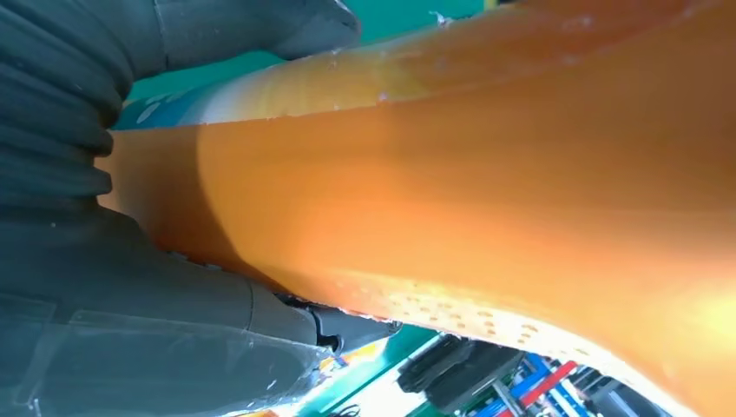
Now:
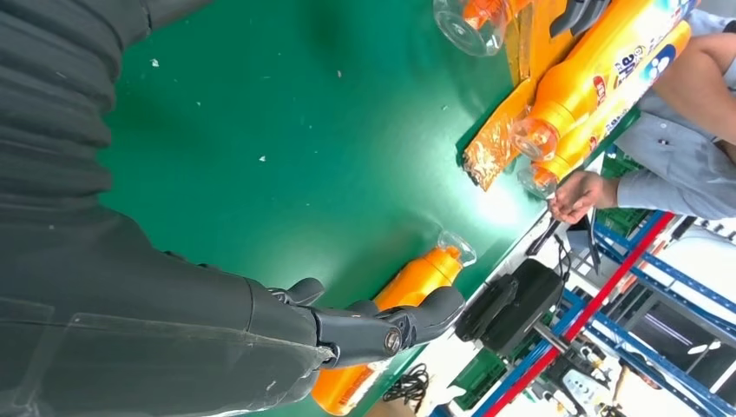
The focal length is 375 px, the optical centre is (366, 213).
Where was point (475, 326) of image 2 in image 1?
[419, 378]
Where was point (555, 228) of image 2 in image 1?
hidden
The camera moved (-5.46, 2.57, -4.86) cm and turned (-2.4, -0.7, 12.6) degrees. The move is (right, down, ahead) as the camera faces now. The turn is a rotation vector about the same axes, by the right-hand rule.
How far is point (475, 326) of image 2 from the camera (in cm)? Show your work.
Match in image 1: (419, 378)
Lens distortion: small
Without the rotation = (419, 378) rotated by (2.4, 0.7, -12.6) degrees = (455, 344)
Disparity in x = 455 − 475 = -20 px
Pixels from centre = 455 − 366 = 89 px
Depth = (focal length × move right − pixels from centre × move ahead) / disparity = (375 × (-5.46) − 89 × (-4.86)) / (-20) = (-2047.5 − (-432.54)) / (-20) = -1614.96 / (-20) = 80.7 cm
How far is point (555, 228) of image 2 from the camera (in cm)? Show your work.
Match in image 1: hidden, so can't triangulate
Estimated depth ≈ 91.3 cm
